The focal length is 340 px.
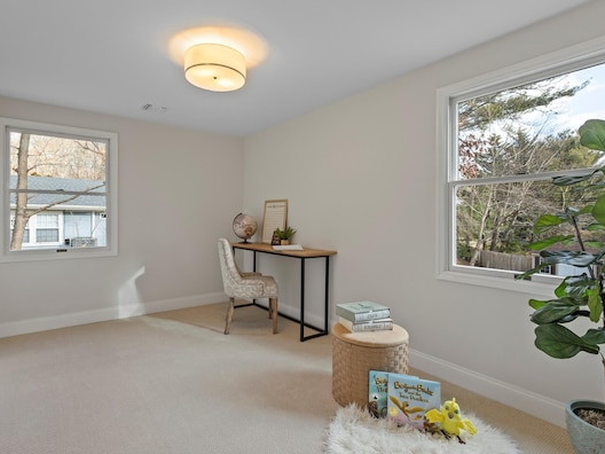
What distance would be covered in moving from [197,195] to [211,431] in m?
3.10

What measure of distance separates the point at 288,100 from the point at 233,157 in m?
1.64

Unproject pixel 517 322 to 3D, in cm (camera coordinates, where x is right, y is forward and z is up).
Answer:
(131, 217, -58)

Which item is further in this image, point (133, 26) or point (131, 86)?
point (131, 86)

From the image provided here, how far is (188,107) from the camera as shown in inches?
137

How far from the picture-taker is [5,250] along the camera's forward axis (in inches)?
123

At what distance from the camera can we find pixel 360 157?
123 inches

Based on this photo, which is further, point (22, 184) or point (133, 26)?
point (22, 184)

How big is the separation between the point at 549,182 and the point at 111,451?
2.79 metres

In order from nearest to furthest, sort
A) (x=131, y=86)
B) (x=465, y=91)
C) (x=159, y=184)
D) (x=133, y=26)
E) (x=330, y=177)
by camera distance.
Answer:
(x=133, y=26), (x=465, y=91), (x=131, y=86), (x=330, y=177), (x=159, y=184)

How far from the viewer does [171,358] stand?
8.93 ft

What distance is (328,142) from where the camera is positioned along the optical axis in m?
3.46

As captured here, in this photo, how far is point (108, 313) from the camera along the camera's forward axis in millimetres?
3705

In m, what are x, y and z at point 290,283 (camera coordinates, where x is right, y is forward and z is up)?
(-0.15, 3.96, -0.65)

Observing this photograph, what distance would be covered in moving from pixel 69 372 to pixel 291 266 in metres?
2.26

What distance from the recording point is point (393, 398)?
191 cm

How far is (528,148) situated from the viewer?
2.21 meters

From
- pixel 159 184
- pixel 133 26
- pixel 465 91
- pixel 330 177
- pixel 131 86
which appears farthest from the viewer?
pixel 159 184

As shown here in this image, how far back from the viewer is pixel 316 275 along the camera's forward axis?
3628mm

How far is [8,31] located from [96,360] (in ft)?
7.78

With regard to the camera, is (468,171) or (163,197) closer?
(468,171)

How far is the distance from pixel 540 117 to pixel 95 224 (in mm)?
4092

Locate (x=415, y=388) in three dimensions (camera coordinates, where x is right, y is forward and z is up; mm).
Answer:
(607, 1901, -872)
